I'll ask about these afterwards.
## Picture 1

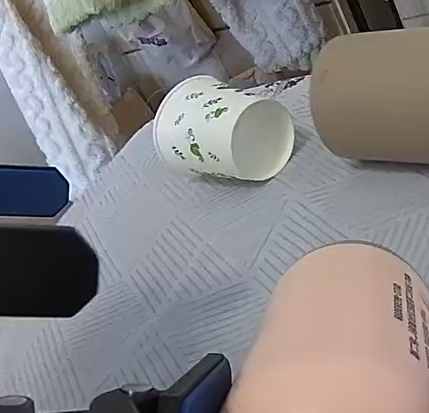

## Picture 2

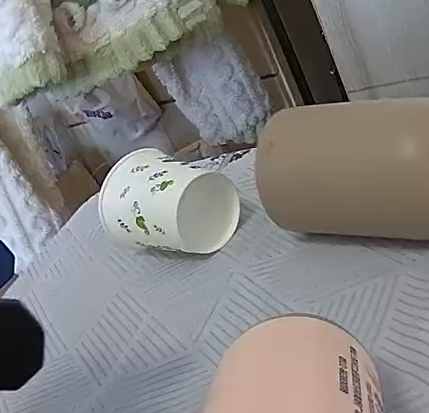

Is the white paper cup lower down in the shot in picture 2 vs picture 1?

Yes

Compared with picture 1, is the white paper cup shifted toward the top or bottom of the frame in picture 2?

Bottom

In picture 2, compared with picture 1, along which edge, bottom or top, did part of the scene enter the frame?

Top

